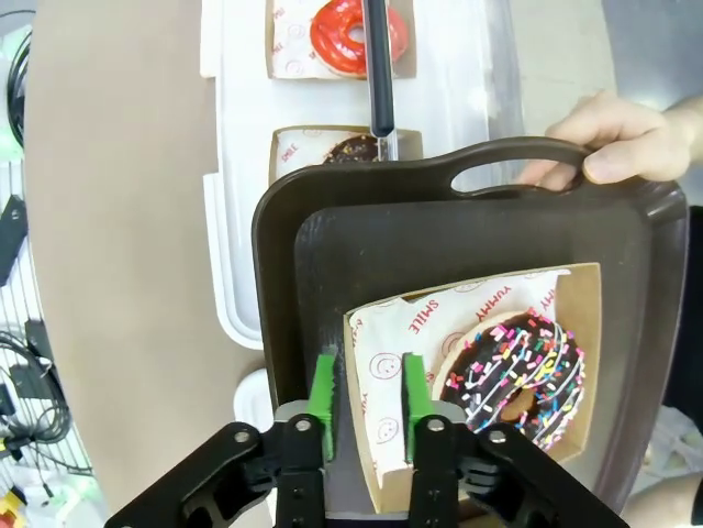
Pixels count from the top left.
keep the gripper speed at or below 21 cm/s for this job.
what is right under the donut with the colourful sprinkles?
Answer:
a cardboard box lined with printed paper
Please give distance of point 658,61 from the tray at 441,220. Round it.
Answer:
Around 208cm.
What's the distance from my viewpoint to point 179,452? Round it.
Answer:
Around 44cm.
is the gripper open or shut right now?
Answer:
partly open
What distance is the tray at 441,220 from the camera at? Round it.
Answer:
Around 21cm.
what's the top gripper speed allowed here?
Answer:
the gripper can go up to 21 cm/s.
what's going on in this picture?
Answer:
a robot gripper with green fingertips is at a paper-lined box holding a decorated donut, while a person's hand holds the tray under it and more donuts sit in boxes behind.
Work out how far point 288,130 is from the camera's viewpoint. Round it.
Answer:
Around 37cm.
